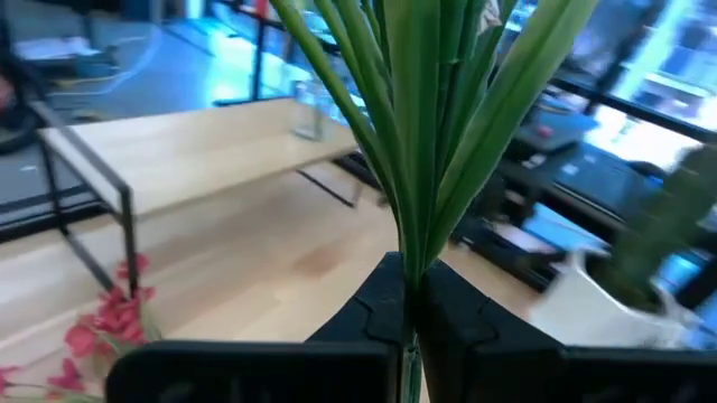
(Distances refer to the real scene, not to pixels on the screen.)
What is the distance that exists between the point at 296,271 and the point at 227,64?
4.356 m

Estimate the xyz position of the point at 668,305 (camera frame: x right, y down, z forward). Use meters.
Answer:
(0.403, 0.130, 0.471)

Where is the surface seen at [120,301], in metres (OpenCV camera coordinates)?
(-0.267, 0.106, 0.397)

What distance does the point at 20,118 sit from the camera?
2153mm

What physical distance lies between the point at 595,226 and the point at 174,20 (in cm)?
584.7

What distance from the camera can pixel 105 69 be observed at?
10.517 ft

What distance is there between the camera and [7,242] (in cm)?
45.7

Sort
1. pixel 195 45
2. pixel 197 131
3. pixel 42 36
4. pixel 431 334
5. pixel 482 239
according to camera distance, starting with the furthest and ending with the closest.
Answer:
1. pixel 195 45
2. pixel 42 36
3. pixel 482 239
4. pixel 197 131
5. pixel 431 334

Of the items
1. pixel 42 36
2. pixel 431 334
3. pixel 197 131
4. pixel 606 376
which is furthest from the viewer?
pixel 42 36

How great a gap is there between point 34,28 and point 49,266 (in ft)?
12.962

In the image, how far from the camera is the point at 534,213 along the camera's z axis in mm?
895

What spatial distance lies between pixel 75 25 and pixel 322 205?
4.194 m

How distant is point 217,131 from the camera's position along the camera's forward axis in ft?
1.738

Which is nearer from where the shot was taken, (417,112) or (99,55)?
(417,112)

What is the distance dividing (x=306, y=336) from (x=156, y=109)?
304.3cm

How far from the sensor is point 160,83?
331.9 cm

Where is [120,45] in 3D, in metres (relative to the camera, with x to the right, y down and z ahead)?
(-2.544, -1.695, 3.781)

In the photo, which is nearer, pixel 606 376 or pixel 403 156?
pixel 606 376

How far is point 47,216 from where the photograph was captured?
49.2cm

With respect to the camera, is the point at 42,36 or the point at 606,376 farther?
the point at 42,36

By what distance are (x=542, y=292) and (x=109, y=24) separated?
537.7cm

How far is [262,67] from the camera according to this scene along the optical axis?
3338 millimetres

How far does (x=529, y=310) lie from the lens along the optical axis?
0.615 metres
